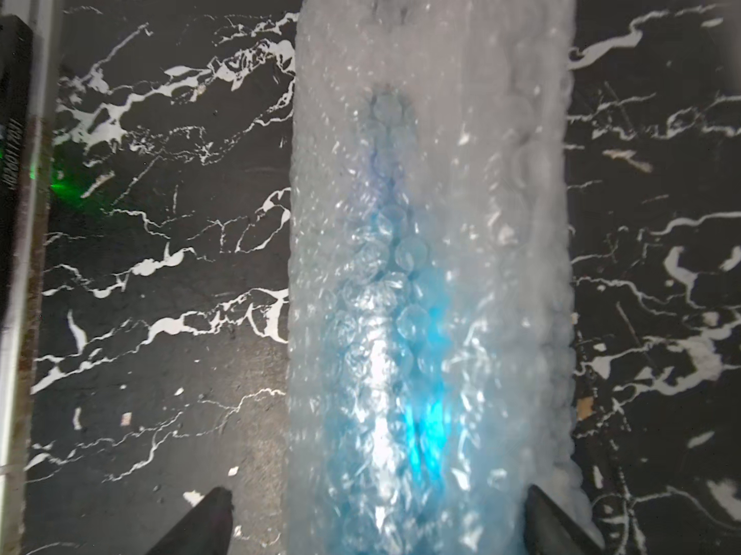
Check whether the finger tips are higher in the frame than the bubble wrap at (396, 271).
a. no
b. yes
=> a
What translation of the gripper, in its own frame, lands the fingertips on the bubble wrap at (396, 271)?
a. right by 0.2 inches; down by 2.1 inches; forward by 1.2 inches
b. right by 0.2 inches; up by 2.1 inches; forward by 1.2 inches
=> b
